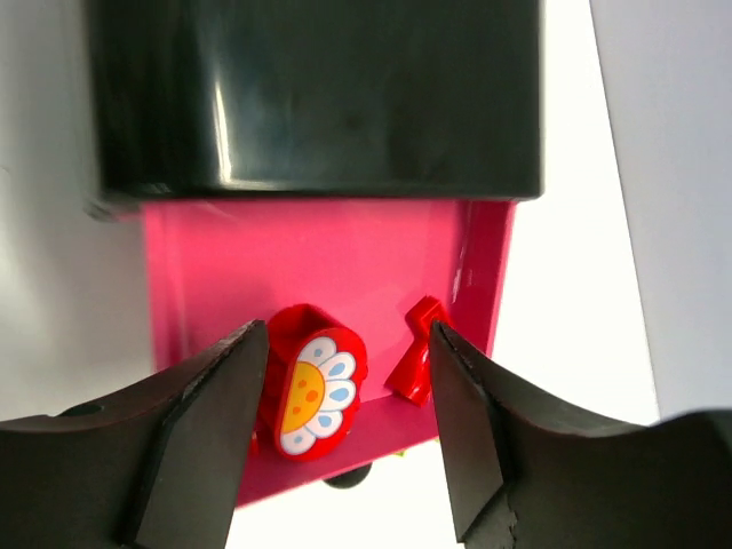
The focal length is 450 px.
**What's the camera depth reading for the black cabinet at x=310, y=93? Reply in plain English.**
Roughly 0.140 m from the viewpoint.

**So which is further, the surface at x=700, y=428 or the smaller red lego at x=414, y=356? Reply in plain English.**
The smaller red lego at x=414, y=356 is further.

**What is the depth value of the surface at x=539, y=249? Reply in plain English.**
About 0.495 m.

